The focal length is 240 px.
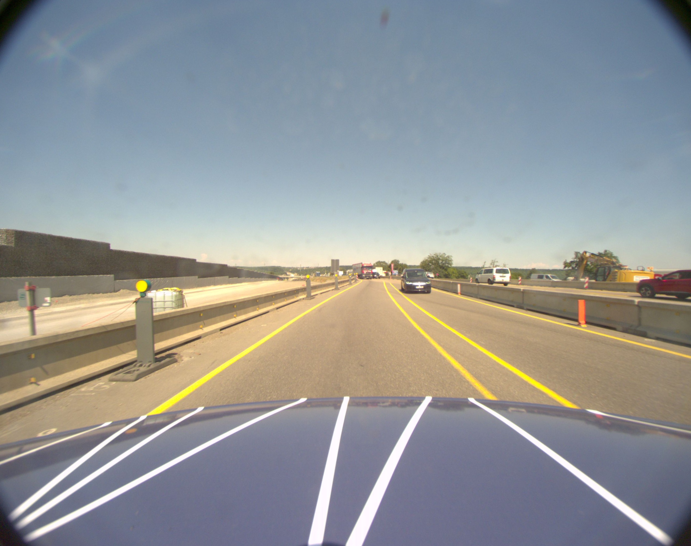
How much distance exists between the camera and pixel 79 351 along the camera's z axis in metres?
3.57

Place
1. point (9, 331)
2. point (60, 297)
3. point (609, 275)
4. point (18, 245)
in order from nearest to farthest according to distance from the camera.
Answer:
point (9, 331), point (18, 245), point (60, 297), point (609, 275)

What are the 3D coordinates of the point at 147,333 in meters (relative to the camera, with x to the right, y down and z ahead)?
(-3.25, 0.94, 3.96)

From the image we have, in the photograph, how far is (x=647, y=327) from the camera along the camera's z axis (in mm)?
5288

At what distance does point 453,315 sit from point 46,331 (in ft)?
46.9

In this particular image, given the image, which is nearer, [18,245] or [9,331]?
[9,331]

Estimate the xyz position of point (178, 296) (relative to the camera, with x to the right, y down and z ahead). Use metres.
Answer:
(-6.44, 0.81, 9.30)

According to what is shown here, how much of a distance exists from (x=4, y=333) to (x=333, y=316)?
36.7 ft

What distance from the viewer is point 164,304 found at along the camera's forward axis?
866cm

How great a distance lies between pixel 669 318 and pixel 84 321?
725 inches

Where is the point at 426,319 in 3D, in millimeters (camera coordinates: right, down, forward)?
(2745, 1503, 8347)

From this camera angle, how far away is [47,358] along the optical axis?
321cm

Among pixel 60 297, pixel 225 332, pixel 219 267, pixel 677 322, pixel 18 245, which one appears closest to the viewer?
pixel 677 322

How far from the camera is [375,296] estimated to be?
54.7 ft

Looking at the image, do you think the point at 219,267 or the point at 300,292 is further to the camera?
the point at 219,267

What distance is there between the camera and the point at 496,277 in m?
25.4

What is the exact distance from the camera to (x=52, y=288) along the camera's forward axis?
1731 cm

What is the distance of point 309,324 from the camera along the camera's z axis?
8.08 metres

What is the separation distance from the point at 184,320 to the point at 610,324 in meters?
10.4

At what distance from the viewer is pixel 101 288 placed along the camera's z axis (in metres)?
21.6

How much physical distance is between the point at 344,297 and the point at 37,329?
13.5 meters

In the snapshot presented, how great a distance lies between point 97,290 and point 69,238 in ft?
15.9

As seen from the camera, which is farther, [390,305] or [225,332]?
[390,305]
